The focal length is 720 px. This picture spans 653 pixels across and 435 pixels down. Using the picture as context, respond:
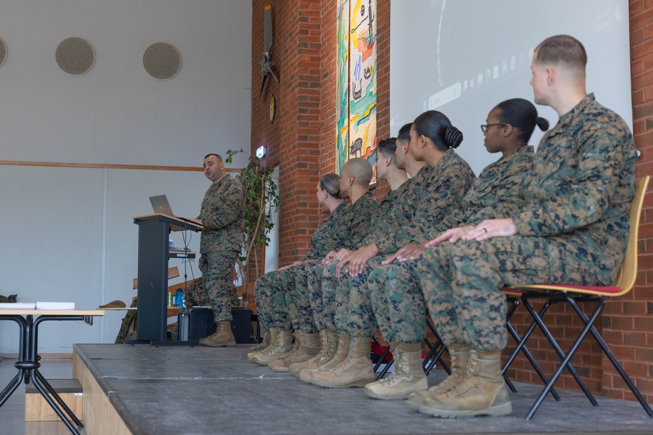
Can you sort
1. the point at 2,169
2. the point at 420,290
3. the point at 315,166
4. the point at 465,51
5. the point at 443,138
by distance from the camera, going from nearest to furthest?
the point at 420,290
the point at 443,138
the point at 465,51
the point at 315,166
the point at 2,169

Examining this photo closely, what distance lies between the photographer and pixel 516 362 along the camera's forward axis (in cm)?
355

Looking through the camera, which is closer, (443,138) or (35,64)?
(443,138)

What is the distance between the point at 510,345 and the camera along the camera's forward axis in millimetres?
3631

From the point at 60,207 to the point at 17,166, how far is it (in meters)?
0.73

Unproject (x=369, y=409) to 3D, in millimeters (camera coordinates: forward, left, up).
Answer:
(2271, -136, -603)

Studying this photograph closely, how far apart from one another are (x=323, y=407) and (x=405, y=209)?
121cm

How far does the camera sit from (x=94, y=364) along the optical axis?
12.7 ft

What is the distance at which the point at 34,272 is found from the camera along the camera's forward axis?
922 cm

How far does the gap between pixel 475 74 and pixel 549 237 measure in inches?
73.3

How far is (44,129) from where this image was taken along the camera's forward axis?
9.34m

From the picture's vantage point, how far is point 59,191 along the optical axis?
941 cm

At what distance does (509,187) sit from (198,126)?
761cm

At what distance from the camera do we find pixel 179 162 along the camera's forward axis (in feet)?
31.9

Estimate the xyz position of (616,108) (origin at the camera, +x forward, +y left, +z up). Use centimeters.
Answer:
(279, -112, 42)

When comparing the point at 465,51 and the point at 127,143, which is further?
the point at 127,143

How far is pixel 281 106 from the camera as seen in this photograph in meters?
7.98

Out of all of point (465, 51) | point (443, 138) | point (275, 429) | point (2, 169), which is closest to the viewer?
point (275, 429)

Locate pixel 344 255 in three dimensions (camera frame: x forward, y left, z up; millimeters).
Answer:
(3137, -78, -167)

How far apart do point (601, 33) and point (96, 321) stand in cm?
805

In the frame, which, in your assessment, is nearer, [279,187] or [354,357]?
[354,357]

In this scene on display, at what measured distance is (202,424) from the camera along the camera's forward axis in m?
1.91

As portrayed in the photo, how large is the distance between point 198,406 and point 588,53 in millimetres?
2069
